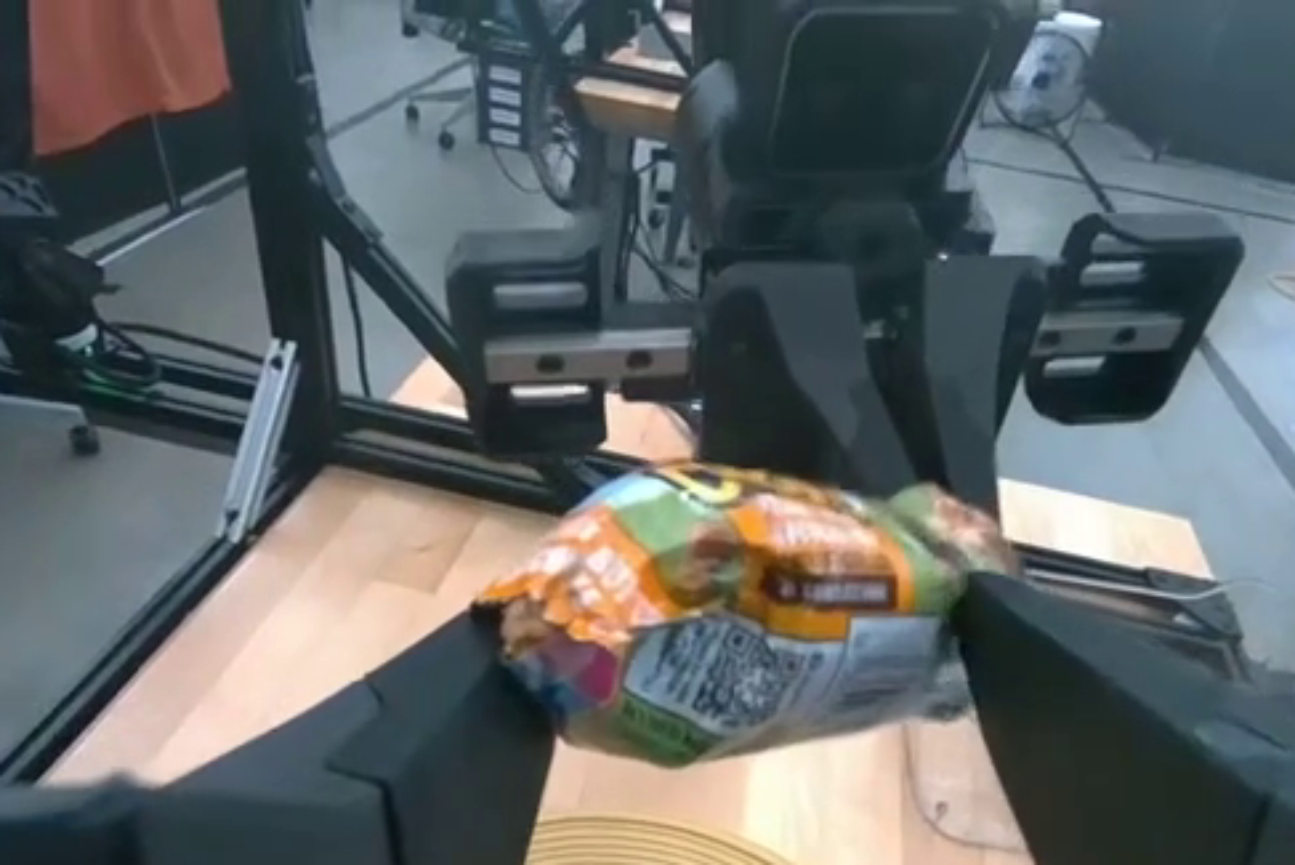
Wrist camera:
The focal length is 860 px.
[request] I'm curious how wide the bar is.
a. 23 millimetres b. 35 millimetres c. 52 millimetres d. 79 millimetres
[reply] b. 35 millimetres
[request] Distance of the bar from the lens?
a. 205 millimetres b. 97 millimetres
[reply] b. 97 millimetres
